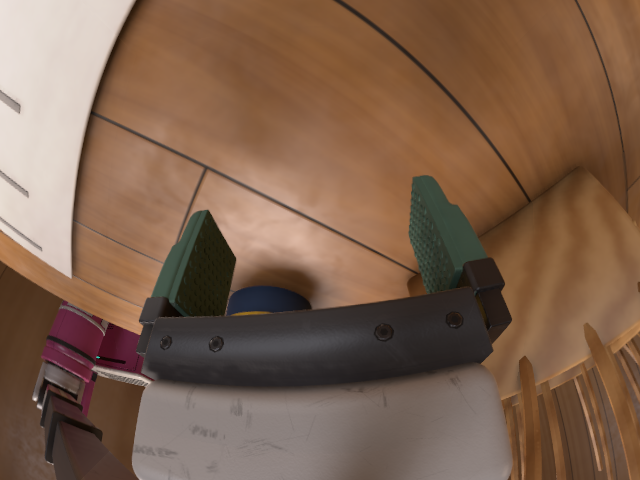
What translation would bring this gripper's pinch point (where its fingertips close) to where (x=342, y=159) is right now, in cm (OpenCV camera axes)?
(1.7, -3.9, 2.5)

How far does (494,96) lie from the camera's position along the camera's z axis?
121mm

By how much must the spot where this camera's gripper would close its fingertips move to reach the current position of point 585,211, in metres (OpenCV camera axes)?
(0.198, -0.012, 0.000)

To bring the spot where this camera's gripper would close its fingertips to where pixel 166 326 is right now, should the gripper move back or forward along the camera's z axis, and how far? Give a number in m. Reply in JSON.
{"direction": "back", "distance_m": 0.060}

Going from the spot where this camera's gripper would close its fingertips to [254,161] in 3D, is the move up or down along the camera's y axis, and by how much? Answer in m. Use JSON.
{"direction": "up", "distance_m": 0.038}

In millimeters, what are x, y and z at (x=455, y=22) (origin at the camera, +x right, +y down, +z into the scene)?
(68, -109, 94)

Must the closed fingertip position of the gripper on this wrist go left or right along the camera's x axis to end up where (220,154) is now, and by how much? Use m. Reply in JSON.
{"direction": "left", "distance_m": 0.056}

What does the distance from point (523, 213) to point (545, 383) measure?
138mm

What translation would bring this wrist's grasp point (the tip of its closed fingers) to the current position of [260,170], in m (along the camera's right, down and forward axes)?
(-0.033, -0.034, 0.028)

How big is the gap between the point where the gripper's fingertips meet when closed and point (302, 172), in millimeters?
45

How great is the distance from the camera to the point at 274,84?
0.122 metres

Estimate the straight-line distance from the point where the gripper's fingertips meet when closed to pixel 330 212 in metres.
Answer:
0.056

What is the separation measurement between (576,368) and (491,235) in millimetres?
296

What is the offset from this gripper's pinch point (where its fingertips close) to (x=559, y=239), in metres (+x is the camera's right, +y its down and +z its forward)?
(0.176, 0.008, 0.012)

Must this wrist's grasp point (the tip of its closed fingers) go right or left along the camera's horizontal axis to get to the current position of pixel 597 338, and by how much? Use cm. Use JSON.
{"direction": "right", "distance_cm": 16.9}

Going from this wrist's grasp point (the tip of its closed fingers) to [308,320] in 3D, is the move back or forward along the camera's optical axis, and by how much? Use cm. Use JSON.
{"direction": "back", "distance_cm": 6.5}

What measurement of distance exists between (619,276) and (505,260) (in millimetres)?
93

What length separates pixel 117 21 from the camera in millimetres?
77

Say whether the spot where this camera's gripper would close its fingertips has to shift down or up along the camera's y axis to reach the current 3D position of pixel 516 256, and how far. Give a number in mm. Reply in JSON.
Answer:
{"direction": "down", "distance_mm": 21}

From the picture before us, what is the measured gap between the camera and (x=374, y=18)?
97 mm
